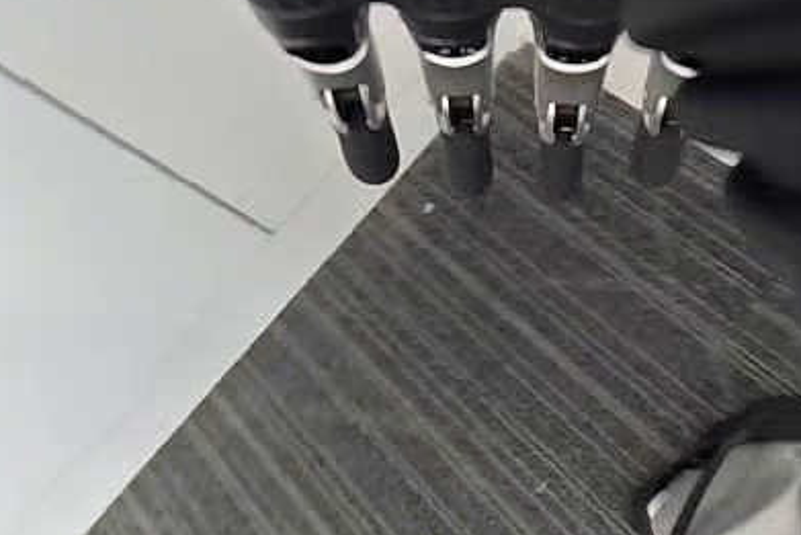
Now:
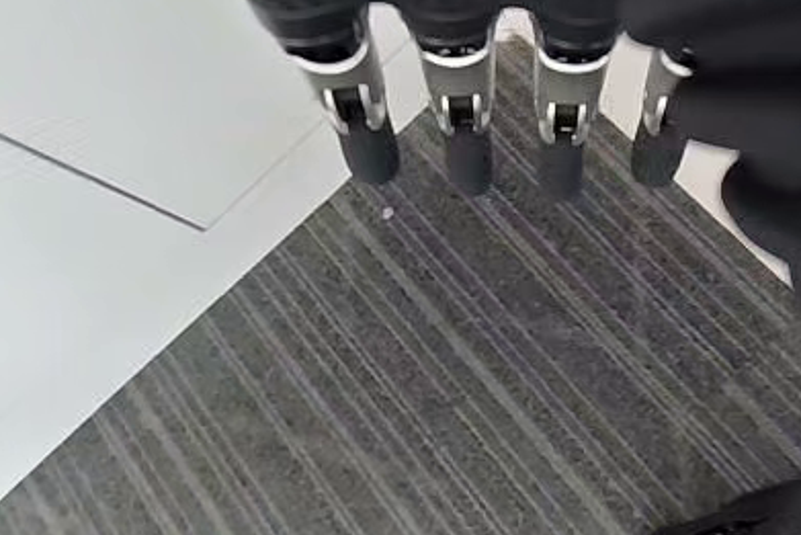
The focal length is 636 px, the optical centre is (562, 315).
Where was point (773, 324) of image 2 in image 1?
hidden
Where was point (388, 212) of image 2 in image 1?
[428, 206]
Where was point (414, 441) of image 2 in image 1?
[471, 401]
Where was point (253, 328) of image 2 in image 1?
[318, 326]
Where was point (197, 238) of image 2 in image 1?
[265, 241]
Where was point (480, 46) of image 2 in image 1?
on the gripper
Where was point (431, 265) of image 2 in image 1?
[470, 245]
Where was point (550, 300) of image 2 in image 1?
[580, 257]
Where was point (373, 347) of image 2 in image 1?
[426, 324]
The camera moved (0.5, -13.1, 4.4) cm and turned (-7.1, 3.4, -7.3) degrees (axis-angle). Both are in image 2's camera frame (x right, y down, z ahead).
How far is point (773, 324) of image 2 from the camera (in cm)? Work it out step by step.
Same point in image 1: hidden, so can't triangulate
Depth ≈ 59.1 cm
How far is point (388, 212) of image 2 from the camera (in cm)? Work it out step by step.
Same point in image 1: (428, 206)
Lens distortion: small
Without the rotation = (428, 206) rotated by (7.1, -3.4, 7.3) degrees = (404, 101)
Disparity in y = 101 − 212 = -111 px
Pixels from centre = 101 − 315 = -214 px
Depth = (focal length × move down − pixels from centre × move ahead) / disparity = (636 × (-13.1) − (-214) × 4.4) / (-111) = (-8331.6 − (-941.6)) / (-111) = -7390 / (-111) = 66.6 cm
